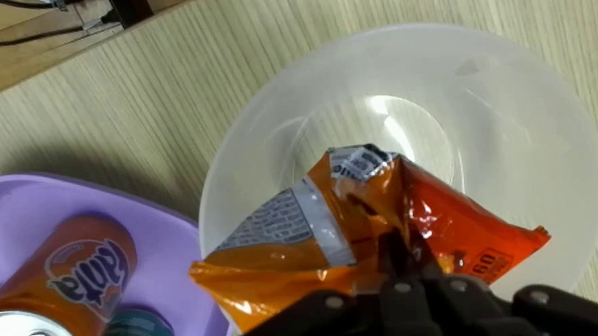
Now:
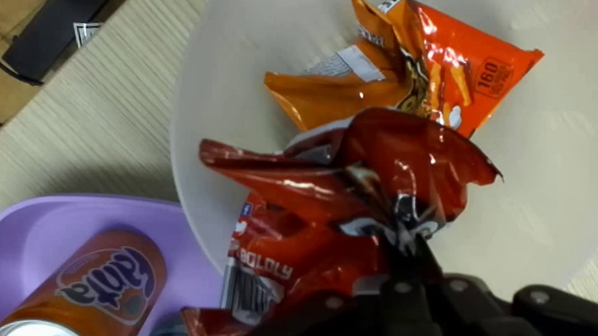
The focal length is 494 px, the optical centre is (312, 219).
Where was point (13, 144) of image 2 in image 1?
[7, 109]
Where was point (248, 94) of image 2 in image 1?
[268, 131]
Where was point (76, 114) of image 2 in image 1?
[85, 99]
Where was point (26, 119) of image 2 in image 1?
[29, 89]
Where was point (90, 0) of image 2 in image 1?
out of view
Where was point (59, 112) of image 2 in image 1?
[67, 91]
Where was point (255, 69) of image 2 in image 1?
[280, 111]
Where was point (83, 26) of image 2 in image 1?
out of view
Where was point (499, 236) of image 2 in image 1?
hidden
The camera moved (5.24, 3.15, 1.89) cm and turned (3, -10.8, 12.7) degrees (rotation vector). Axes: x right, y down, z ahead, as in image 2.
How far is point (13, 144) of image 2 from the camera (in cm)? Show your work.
Match in image 1: (7, 109)
Lens distortion: small
With the camera's turn undone = (7, 109) rotated by (-3, 10.8, -12.7) degrees = (113, 198)
Disparity in x = 113 - 13 = 100 px
Pixels from centre = 113 - 312 = -199 px
Depth = (focal length × move right - pixels from centre × move ahead) / disparity = (494 × 5.24 - (-199) × 1.89) / 100 = (2588.56 - (-376.11)) / 100 = 2964.67 / 100 = 29.6 cm
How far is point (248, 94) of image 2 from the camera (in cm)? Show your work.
Match in image 1: (268, 131)
Lens distortion: small
With the camera's turn undone = (268, 131) rotated by (-3, 10.8, -12.7) degrees = (345, 159)
Disparity in x = 345 - 248 = 97 px
Pixels from centre = 345 - 312 = 33 px
Depth = (focal length × move right - pixels from centre × move ahead) / disparity = (494 × 5.24 - 33 × 1.89) / 97 = (2588.56 - 62.37) / 97 = 2526.19 / 97 = 26.0 cm
